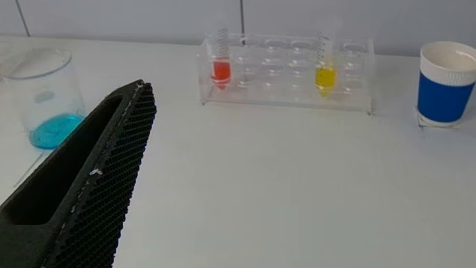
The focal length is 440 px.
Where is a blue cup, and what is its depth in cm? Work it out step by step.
Location: (452, 61)
Edges: (447, 126), (453, 42)
Size in the image = √((453 - 447)² + (126 - 42)²) = 84 px
True size ≈ 10.7 cm
Depth = focal length × true size / size in the image = 440 × 10.7 / 84 = 56.0 cm
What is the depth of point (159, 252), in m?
0.411
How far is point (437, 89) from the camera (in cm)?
53.7
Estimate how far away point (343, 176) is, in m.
0.495
